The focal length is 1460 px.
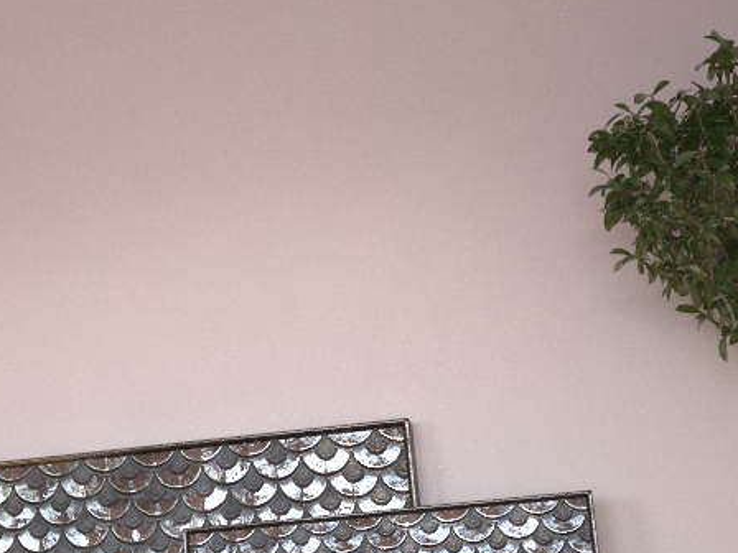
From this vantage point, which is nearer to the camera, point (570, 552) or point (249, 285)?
point (570, 552)

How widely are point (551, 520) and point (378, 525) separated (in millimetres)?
421

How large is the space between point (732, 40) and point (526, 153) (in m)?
0.58

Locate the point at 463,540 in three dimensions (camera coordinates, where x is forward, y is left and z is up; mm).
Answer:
(3592, -232, -650)

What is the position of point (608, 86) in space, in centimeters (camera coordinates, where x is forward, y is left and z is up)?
(391, -61, 49)

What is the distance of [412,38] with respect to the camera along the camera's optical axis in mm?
3984

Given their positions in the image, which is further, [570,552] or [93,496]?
[93,496]

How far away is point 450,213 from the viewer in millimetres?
3899

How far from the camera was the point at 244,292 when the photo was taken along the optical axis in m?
3.93

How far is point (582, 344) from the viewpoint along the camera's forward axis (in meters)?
3.81

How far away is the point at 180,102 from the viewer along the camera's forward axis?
13.2ft

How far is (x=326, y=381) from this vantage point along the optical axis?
387cm

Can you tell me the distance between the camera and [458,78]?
3953mm

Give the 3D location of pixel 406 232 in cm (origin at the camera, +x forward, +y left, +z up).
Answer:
(390, -9, 11)

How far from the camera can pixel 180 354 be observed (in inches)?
154

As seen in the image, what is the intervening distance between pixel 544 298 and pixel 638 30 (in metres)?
0.74

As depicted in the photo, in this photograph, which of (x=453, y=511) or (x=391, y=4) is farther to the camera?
(x=391, y=4)

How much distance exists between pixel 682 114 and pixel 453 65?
27.3 inches

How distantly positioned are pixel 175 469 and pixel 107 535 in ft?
0.82

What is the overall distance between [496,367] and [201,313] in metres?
0.80

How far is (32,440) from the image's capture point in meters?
3.93
